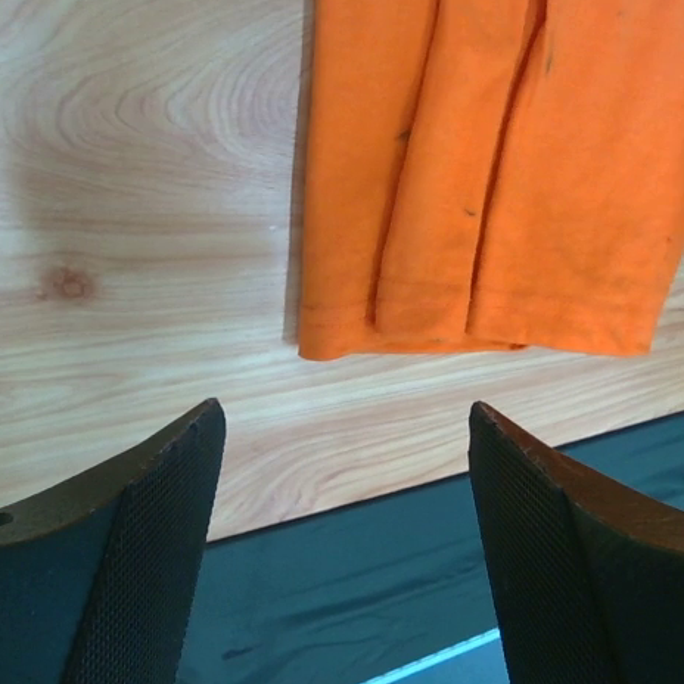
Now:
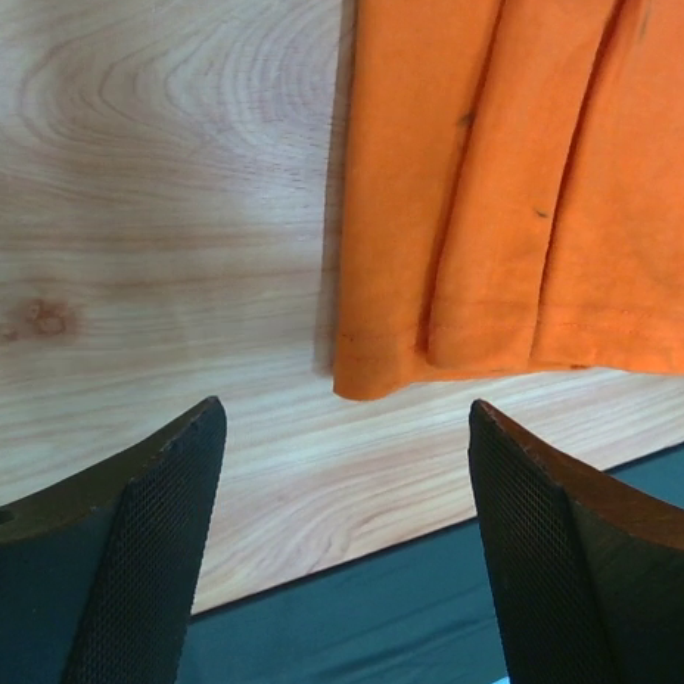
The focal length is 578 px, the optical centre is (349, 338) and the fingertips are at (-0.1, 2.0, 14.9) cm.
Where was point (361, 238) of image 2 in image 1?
[318, 227]
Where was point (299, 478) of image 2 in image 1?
[272, 432]
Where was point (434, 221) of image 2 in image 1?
[378, 216]
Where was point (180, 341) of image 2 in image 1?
[174, 307]
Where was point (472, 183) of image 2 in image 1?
[408, 186]
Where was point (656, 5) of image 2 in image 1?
[559, 47]
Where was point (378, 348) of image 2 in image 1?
[333, 317]
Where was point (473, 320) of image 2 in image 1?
[413, 297]
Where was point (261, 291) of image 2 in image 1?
[239, 269]
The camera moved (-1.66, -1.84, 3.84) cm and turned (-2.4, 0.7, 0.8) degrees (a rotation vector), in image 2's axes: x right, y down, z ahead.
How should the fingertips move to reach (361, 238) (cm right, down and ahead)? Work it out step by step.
Match in image 1: (318, 227)
Lens distortion: small
Corrected for the turn = (318, 227) rotated by (2.4, -0.7, -0.8) degrees = (309, 202)
Shift in x = 309 - 361 = -52 px
Pixels from centre = 309 - 349 = -40 px
Depth = (focal length * move right - pixels from centre * move ahead) / shift = (578 * (-1.66) - (-40) * 3.84) / (-52) = (-959.48 - (-153.6)) / (-52) = -805.88 / (-52) = 15.5 cm
Right of the camera = (x - centre x) * depth / focal length = (361 - 349) * 15.5 / 578 = 0.3 cm
Down from the camera = (y - centre y) * depth / focal length = (238 - 338) * 15.5 / 578 = -2.7 cm
From the fingertips = (right, down, depth) - fingertips = (0.3, -2.7, 15.5) - (-0.1, 2.0, 14.9) = (0.4, -4.7, 0.6) cm
Between the fingers? no
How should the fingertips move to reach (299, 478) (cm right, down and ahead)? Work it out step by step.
Match in image 1: (272, 432)
Lens distortion: small
Corrected for the turn = (272, 432) rotated by (2.4, -0.7, -0.8) degrees = (266, 409)
Shift in y = 409 - 478 = -69 px
Pixels from centre = 409 - 338 = 71 px
Depth = (focal length * move down - pixels from centre * move ahead) / shift = (578 * (-1.84) - 71 * 3.84) / (-69) = (-1063.52 - 272.64) / (-69) = -1336.16 / (-69) = 19.4 cm
Right of the camera = (x - centre x) * depth / focal length = (299 - 349) * 19.4 / 578 = -1.7 cm
Down from the camera = (y - centre y) * depth / focal length = (478 - 338) * 19.4 / 578 = 4.7 cm
From the fingertips = (right, down, depth) - fingertips = (-1.7, 4.7, 19.4) - (-0.1, 2.0, 14.9) = (-1.6, 2.7, 4.5) cm
Between the fingers? no
